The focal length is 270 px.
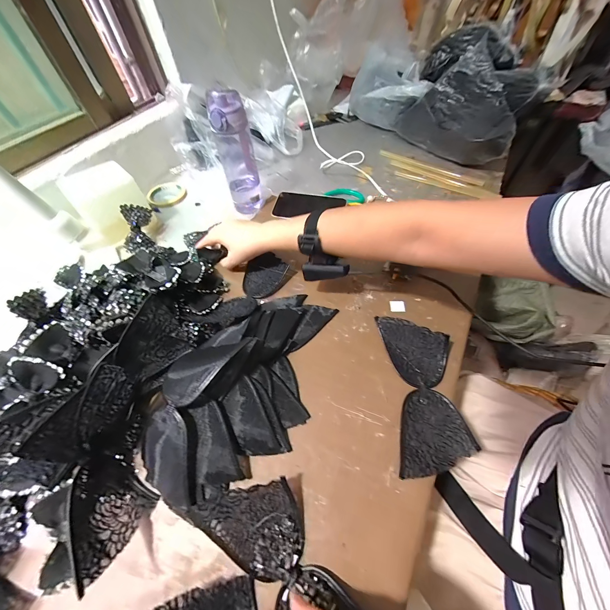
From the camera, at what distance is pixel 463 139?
605 millimetres

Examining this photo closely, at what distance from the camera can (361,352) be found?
0.40 metres

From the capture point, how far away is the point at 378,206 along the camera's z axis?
322 mm

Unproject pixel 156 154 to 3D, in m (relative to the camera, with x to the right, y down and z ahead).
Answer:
(-0.392, -0.398, 0.707)

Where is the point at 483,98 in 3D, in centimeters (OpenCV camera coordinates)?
(40.0, -46.3, 60.0)

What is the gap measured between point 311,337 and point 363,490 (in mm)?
203

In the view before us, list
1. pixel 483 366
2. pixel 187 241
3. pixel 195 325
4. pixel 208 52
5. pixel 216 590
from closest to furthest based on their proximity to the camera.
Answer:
pixel 216 590 < pixel 195 325 < pixel 187 241 < pixel 208 52 < pixel 483 366

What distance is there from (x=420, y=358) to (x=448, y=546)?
248 millimetres

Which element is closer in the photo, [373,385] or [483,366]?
[373,385]

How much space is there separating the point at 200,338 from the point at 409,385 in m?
0.31

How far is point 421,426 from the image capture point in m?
0.34

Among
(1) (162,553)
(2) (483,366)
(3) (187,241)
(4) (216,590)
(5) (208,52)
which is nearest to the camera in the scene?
(4) (216,590)

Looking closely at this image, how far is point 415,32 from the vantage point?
35.24 inches

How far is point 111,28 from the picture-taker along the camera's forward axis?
66.2 cm

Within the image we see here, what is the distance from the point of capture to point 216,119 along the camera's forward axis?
45.4cm

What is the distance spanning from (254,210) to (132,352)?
1.336 feet

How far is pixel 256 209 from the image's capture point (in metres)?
0.62

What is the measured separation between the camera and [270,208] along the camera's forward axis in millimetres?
599

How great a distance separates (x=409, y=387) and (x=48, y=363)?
0.45 m

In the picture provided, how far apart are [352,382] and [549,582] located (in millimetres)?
276

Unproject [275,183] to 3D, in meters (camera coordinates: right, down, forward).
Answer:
(-0.076, -0.310, 0.682)

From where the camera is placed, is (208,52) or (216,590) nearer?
(216,590)

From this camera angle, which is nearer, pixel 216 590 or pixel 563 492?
pixel 216 590
